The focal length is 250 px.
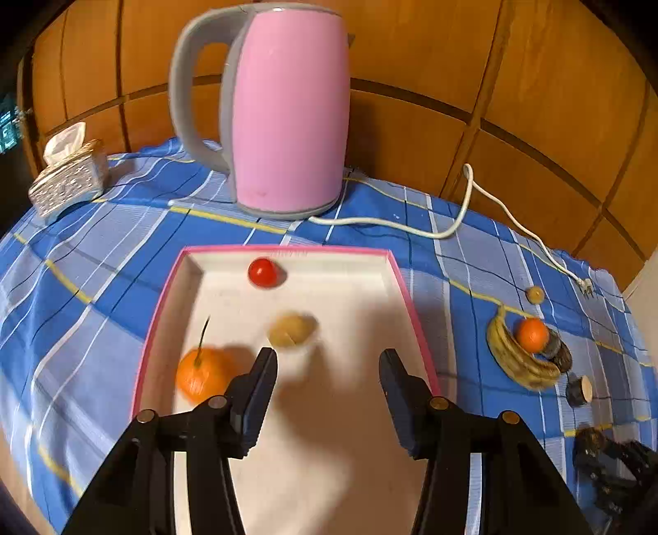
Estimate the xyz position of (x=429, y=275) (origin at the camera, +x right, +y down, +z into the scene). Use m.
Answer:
(0.105, -0.011, 0.244)

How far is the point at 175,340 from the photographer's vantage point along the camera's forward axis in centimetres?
16.3

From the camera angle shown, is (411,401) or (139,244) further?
(139,244)

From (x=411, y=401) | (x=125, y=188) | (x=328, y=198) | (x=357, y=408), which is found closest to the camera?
(x=411, y=401)

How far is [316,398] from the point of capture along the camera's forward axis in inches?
6.18

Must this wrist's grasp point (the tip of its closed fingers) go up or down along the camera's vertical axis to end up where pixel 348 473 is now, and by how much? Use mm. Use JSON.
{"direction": "down", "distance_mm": 80}

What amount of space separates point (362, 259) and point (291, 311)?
76 millimetres

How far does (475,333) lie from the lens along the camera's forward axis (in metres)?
0.212

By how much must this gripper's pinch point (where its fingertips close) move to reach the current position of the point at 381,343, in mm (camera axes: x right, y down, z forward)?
(42, 9, 60)

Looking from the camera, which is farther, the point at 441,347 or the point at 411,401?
the point at 441,347

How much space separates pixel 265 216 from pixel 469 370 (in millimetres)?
254

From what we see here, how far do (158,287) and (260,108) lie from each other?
0.622ft

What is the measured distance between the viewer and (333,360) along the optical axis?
0.177 m

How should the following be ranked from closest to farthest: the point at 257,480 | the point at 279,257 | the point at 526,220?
1. the point at 257,480
2. the point at 279,257
3. the point at 526,220

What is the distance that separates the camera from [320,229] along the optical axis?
10.66 inches

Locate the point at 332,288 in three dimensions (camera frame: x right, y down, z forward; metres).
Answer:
(0.005, 0.002, 0.221)

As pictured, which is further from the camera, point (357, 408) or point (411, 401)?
point (357, 408)

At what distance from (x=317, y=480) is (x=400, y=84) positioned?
468mm

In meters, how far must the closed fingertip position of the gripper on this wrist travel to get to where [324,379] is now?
0.046

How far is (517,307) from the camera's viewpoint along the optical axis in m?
0.251

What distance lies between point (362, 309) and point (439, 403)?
0.138 meters

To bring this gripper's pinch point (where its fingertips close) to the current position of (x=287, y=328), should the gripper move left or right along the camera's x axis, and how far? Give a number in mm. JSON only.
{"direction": "left", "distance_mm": 28}

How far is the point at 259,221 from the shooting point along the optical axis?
26.4 cm

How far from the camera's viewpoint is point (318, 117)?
200 mm

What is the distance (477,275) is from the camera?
0.269 meters

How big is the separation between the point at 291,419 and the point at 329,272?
13.0cm

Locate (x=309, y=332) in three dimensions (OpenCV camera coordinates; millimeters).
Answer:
(-14, 35, 190)
